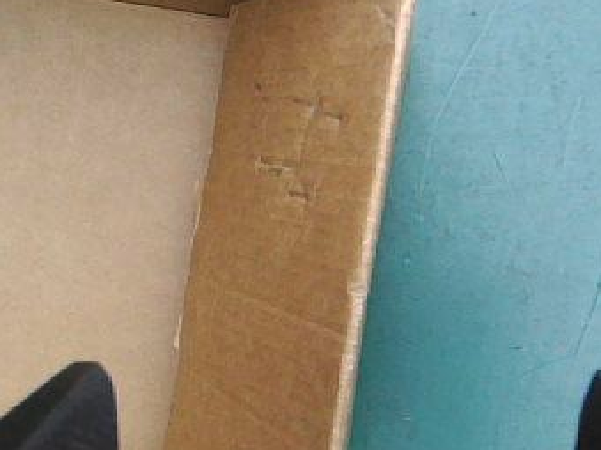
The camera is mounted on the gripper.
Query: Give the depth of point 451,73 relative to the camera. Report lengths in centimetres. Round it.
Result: 31
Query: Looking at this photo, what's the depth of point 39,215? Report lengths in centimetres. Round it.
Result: 33
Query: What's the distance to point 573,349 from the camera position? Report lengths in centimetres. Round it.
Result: 31
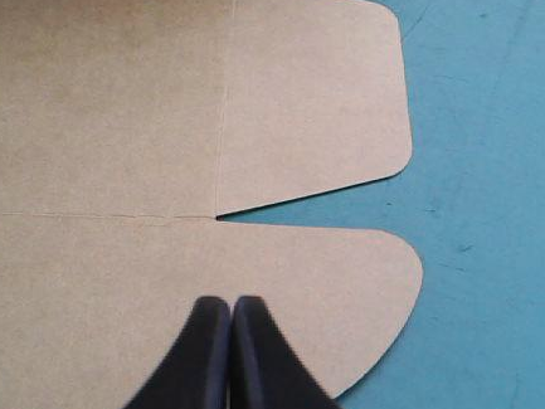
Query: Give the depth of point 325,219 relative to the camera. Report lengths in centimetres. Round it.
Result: 30
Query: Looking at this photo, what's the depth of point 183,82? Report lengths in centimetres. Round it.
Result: 34
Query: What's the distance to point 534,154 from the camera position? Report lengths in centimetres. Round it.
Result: 32
